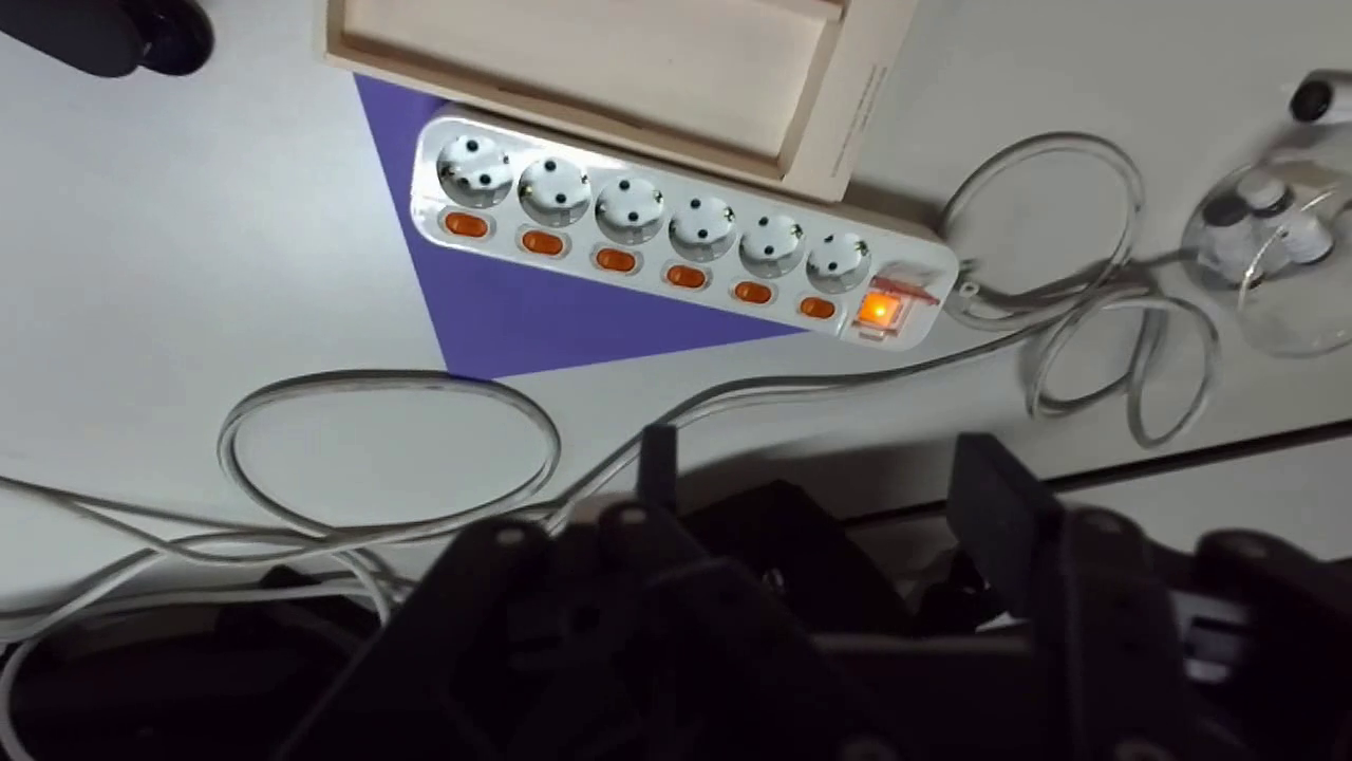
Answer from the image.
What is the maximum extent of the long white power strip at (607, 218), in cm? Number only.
30.4

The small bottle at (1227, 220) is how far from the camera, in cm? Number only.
49.2

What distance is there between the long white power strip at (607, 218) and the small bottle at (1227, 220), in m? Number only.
0.392

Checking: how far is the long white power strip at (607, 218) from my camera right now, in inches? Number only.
17.4

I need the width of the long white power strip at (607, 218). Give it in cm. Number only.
7.3

